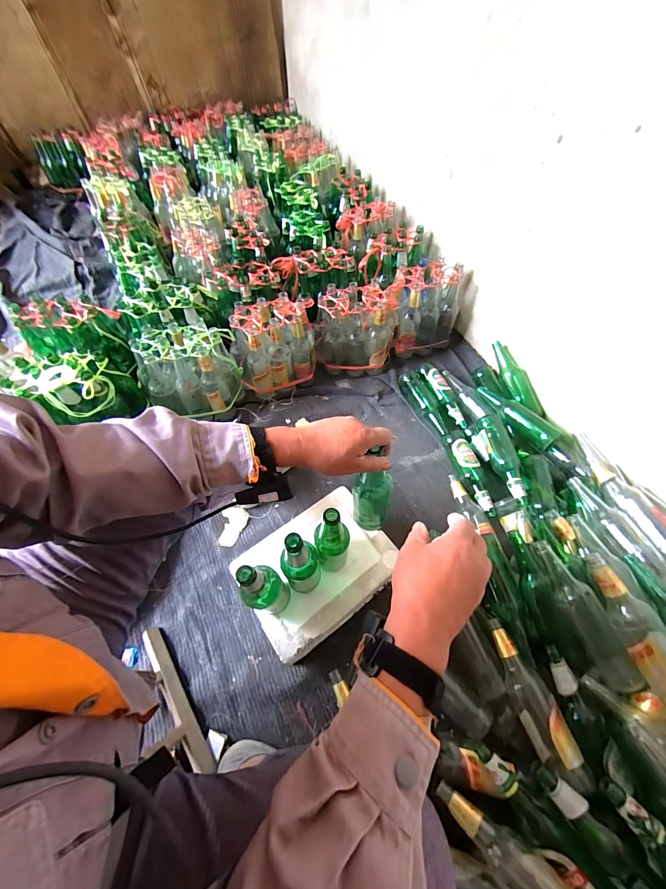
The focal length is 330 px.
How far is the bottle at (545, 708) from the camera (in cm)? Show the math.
Opposite edges: (492, 618), (583, 795)
Real span: about 37.7 cm
Apparent span = sqrt((583 - 492)^2 + (795 - 618)^2) = 199 px
Distance from the camera = focal length * real span / apparent span = 330 * 37.7 / 199 = 62.5 cm
